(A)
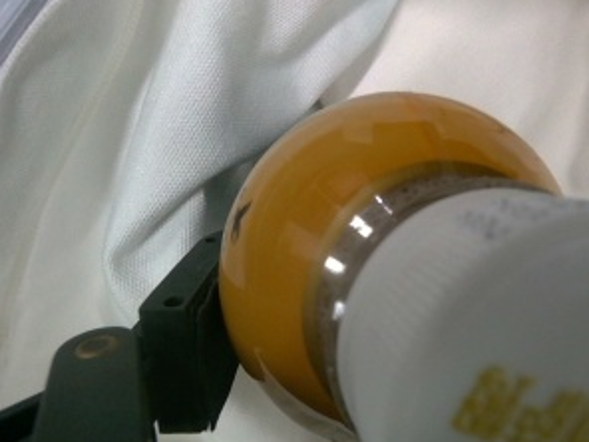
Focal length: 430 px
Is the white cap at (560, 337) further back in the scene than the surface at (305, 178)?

No

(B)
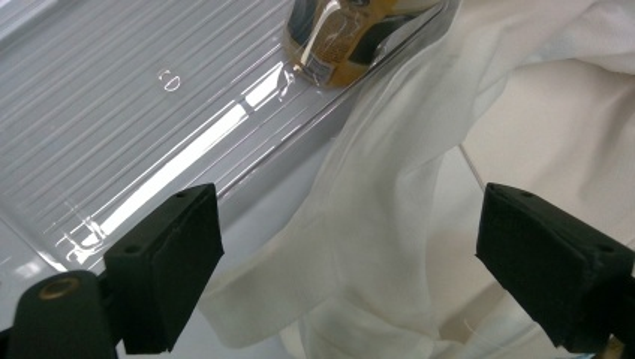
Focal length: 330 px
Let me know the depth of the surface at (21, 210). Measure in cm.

19.5 cm

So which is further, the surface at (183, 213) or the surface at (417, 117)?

The surface at (417, 117)

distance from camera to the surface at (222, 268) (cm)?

21.8 cm

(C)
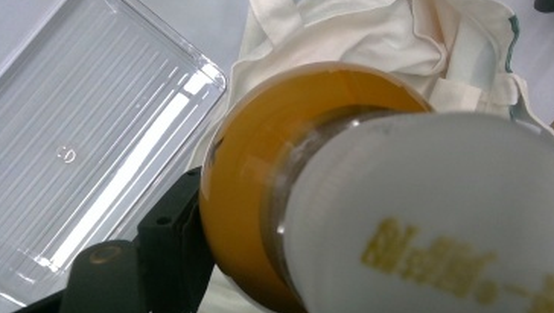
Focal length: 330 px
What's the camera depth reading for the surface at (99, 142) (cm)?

28.6 cm

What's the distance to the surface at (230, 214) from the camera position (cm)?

8.3 cm

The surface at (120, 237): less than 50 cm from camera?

Yes

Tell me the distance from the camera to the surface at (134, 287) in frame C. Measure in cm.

6.7 cm

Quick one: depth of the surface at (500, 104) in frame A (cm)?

18.7 cm

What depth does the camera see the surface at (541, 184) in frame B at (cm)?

24.7 cm

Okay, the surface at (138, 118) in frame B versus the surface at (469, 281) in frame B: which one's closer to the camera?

The surface at (138, 118) in frame B

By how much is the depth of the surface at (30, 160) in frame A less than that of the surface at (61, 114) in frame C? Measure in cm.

16.7 cm

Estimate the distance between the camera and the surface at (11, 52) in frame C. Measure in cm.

27.2 cm

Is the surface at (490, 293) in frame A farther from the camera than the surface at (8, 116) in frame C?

No

